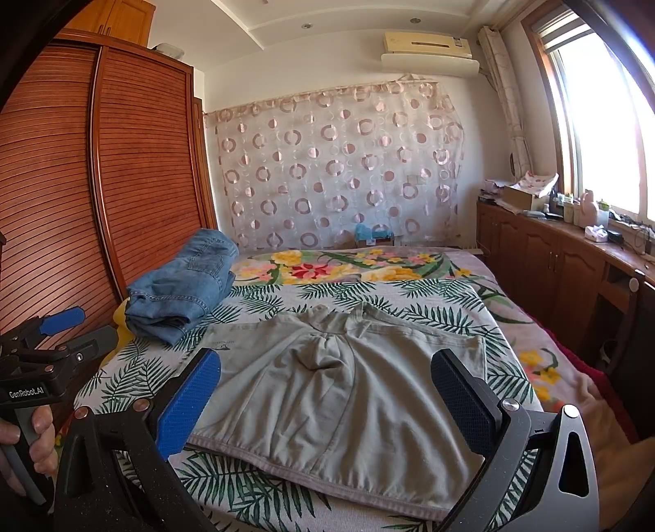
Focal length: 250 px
Operator: Checking: how far is the surface at (383,357) from my camera right now?
Robot: 24.6 cm.
Operator: So how far away from us is the surface at (236,314) in this picture?
Robot: 39.0 cm.
Operator: What is the depth value of the surface at (220,489)?
Robot: 13.7 cm.
